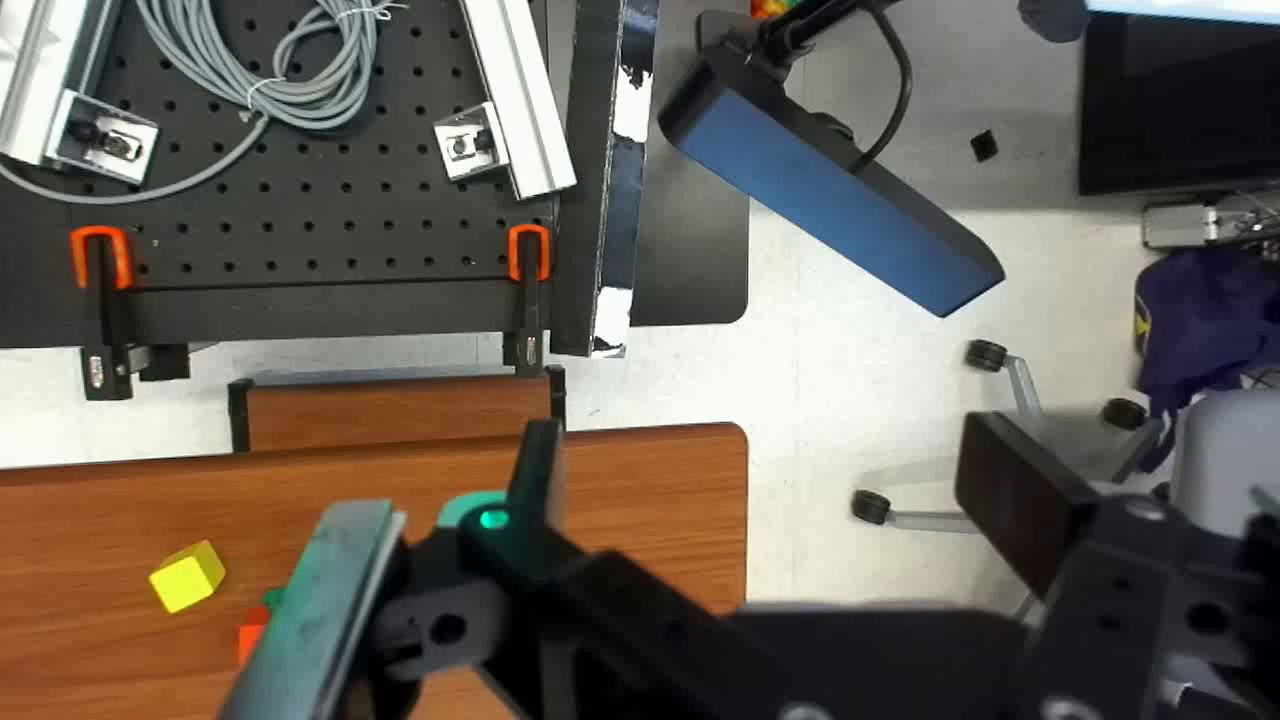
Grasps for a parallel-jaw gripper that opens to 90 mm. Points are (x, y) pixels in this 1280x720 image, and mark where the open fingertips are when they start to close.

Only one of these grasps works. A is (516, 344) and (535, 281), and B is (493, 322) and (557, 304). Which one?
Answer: B

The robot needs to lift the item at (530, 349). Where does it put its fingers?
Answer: [[501, 299], [550, 299]]

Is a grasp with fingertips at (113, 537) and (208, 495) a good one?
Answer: No

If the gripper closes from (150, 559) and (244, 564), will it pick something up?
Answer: Yes

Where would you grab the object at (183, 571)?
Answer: [[146, 586], [245, 543]]

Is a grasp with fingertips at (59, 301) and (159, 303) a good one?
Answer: Yes

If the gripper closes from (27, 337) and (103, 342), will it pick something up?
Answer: No

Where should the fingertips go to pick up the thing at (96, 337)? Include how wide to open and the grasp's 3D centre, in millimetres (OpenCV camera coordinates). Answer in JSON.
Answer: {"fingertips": [[78, 314], [143, 312]], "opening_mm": 36, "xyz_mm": [-329, -30, 458]}

